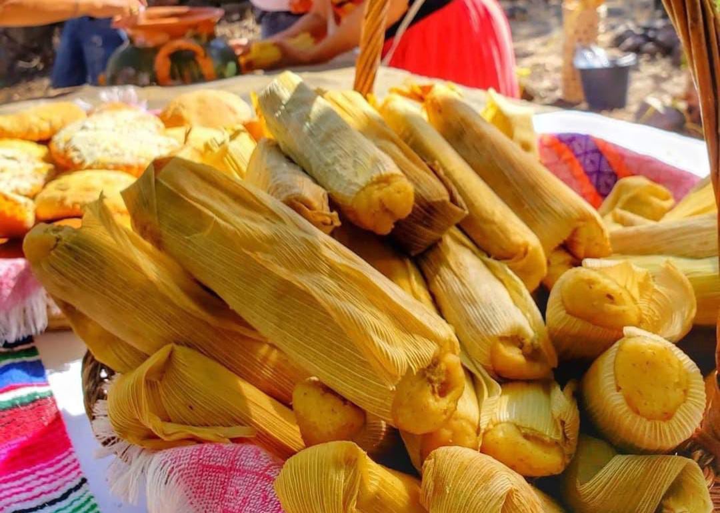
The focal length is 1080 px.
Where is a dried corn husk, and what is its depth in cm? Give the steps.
Position in the image: (303, 288)
Edges: (144, 176), (455, 403)
Apparent size = sqrt((455 - 144)^2 + (403 - 176)^2) = 385 px
True size: about 16.0 cm
Distance = focal length * true size / apparent size = 1080 * 16.0 / 385 = 44.9 cm
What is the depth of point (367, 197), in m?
0.470
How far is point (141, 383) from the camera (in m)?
0.452
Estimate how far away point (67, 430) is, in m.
0.516
